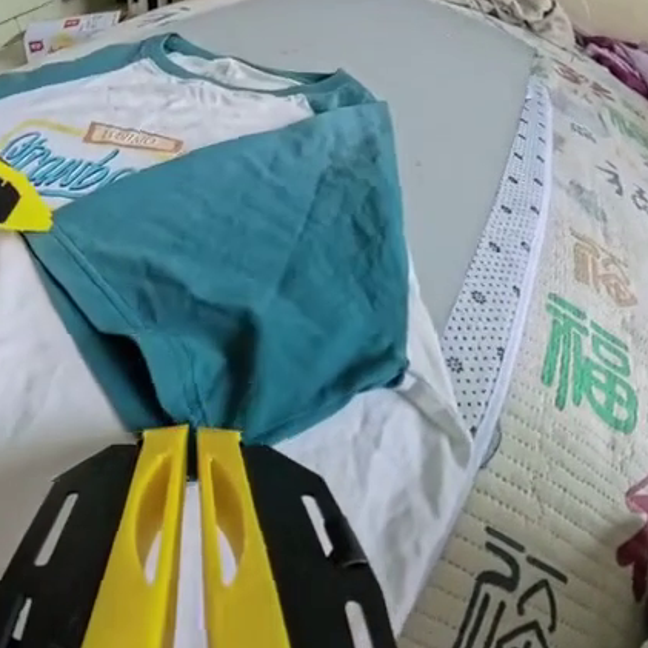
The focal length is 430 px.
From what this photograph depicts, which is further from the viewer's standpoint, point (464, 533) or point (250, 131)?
point (250, 131)

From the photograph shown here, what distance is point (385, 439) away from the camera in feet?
0.79

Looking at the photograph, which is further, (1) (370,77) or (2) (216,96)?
(1) (370,77)

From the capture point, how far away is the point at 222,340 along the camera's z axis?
246 mm

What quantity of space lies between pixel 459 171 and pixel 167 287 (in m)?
0.33

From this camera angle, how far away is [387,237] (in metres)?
0.32

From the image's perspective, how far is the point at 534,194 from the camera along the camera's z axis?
0.48m

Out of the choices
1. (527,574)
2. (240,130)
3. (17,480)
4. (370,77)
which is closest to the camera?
(17,480)

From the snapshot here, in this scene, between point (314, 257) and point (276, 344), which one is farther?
point (314, 257)

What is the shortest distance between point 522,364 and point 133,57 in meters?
0.55

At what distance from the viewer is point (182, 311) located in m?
0.25

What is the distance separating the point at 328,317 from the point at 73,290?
161 millimetres

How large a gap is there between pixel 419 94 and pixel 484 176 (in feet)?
0.57

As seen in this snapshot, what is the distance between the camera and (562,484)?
0.904 ft

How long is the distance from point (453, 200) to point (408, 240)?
3.67 inches

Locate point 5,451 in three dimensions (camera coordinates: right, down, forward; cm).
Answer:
(-16.3, 6.0, 17.6)

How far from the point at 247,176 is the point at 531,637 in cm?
38.0

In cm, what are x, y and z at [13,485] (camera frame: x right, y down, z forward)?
(-15.4, 7.6, 16.7)

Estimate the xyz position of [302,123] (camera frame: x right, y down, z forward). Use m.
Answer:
(-0.011, -0.195, 0.418)

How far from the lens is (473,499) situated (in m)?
0.25

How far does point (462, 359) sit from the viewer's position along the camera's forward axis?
30.3cm

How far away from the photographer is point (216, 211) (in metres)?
0.32

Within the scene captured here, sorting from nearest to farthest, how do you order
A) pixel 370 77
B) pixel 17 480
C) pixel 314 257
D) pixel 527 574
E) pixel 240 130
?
1. pixel 17 480
2. pixel 527 574
3. pixel 314 257
4. pixel 240 130
5. pixel 370 77
